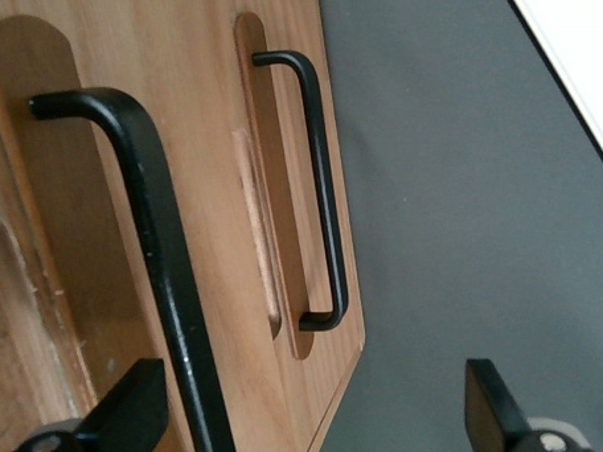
Question: In this picture, how far from the camera is the spot at <62, 284>?
Answer: By my estimate, the spot at <62, 284> is 15.2 cm from the camera.

Question: Can you tell if the spot at <517, 94> is more than 60 cm away from the camera? Write 1 for yes and 0 for no.
Answer: 0

Question: Determine whether the spot at <287, 439> is positioned farther from the camera than the spot at <487, 405>. Write 1 for yes and 0 for no.
Answer: 1

Question: So how far away from us is the spot at <52, 250> in this picture?
Answer: In camera coordinates, the spot at <52, 250> has a depth of 14.9 cm.

Question: In this picture, how far from the camera is the spot at <27, 382>?
Answer: The estimated depth of the spot at <27, 382> from the camera is 15.5 cm.

